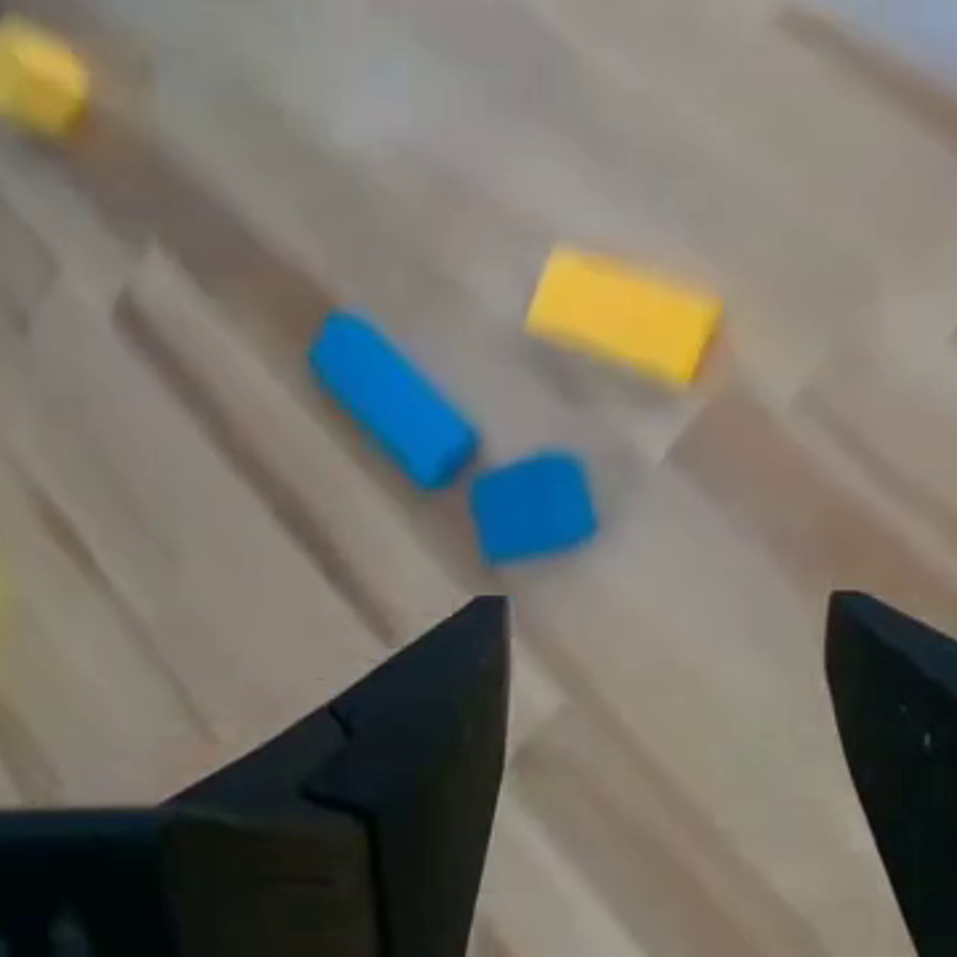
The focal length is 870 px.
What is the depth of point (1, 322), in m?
0.431
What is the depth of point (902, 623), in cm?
9.7
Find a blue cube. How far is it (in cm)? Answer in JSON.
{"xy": [530, 501], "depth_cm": 29.0}
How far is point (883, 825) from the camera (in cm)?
9.1
